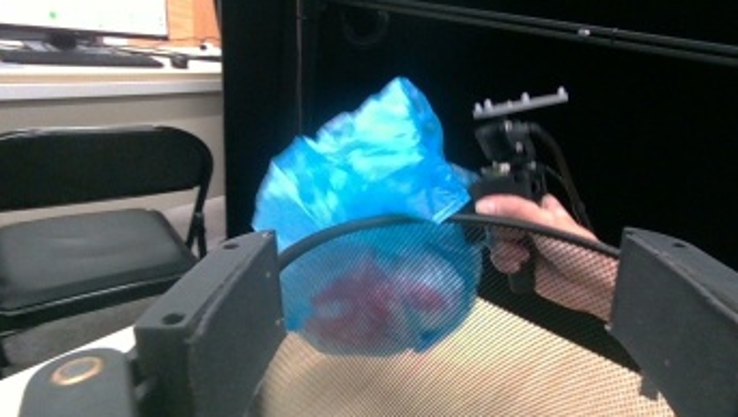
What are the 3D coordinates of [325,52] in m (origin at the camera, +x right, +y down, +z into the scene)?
(-0.147, -0.544, 1.661)

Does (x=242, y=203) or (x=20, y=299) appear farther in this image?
(x=242, y=203)

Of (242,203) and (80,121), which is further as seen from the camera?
(242,203)

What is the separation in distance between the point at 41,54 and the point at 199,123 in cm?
47.1

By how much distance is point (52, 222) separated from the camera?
3.947ft

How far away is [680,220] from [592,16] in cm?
55.4

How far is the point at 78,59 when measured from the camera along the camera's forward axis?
1.53m

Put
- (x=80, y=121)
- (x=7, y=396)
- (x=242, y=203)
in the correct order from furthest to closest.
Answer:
(x=242, y=203) → (x=80, y=121) → (x=7, y=396)

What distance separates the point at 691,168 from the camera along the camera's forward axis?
41.95 inches

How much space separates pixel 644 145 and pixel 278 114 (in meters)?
1.14

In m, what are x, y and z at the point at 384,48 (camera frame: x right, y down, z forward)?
(0.051, -0.515, 1.519)

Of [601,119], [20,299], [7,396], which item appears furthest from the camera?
[601,119]

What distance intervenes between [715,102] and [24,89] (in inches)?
67.29

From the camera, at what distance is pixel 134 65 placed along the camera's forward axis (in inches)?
62.18

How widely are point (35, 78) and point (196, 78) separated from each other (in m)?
0.45

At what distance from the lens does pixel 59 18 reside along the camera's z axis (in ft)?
5.07

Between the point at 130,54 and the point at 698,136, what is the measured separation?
1.75 metres

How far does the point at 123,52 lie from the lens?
5.600ft

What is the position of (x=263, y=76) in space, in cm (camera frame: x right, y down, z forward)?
(-33.9, -42.9, 155.7)

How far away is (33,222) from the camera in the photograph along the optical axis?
119.2 cm

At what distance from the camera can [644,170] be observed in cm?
113.3

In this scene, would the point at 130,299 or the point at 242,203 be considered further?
the point at 242,203

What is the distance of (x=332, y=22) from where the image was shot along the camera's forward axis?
1611 mm
